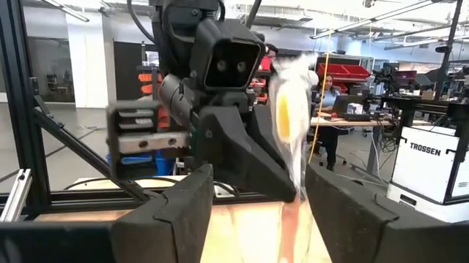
**Question:** I'm aiming for the toothbrush at pixel (290, 109): left or right from here?
**Answer:** Right

**Question:** Is the gripper going to be short of the toothbrush at pixel (290, 109) even after moving 5.4 centimeters in the direction it points? Yes or no?
**Answer:** No

